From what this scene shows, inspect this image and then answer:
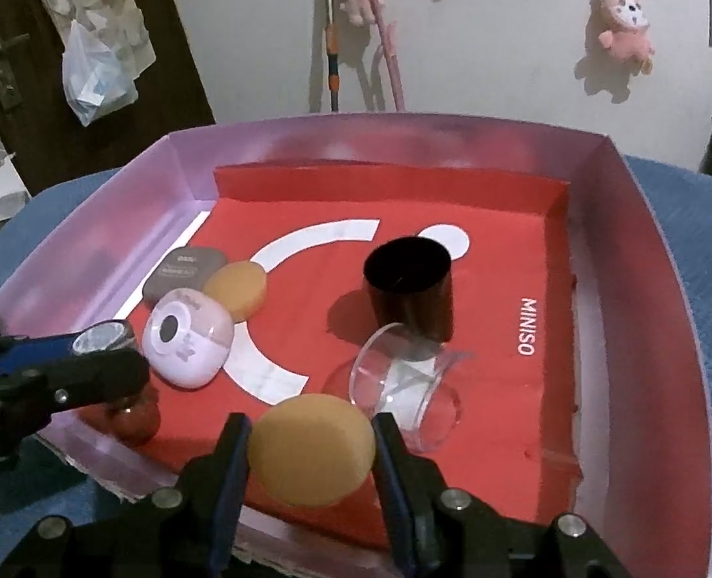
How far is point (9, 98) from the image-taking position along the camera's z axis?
60.6cm

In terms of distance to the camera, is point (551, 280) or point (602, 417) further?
point (551, 280)

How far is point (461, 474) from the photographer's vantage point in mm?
136

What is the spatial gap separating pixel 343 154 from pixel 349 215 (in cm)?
4.1

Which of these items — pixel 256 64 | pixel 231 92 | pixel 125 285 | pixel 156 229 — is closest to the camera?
pixel 125 285

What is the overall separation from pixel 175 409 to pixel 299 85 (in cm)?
133.6

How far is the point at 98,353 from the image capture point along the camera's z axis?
0.12 metres

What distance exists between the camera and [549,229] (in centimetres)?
22.4

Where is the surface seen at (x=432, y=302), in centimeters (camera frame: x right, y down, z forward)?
(3.0, 0.5, 15.4)

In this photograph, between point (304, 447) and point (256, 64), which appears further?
point (256, 64)

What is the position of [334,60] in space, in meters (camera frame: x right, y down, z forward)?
(-0.046, -0.676, 1.040)

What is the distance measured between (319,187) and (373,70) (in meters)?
1.09

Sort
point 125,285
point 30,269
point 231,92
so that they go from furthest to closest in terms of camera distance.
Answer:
point 231,92, point 125,285, point 30,269

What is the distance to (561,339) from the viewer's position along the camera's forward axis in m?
0.17

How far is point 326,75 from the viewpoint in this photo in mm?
1212

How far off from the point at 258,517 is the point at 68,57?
115.6 cm

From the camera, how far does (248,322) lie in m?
0.21

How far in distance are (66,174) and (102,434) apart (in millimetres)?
987

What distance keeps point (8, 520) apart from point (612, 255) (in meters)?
0.35

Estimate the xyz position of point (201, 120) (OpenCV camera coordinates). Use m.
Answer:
(-0.573, -0.660, 1.360)

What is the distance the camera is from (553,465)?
13.0 centimetres

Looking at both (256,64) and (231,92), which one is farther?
(231,92)

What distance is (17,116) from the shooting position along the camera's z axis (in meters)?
0.64
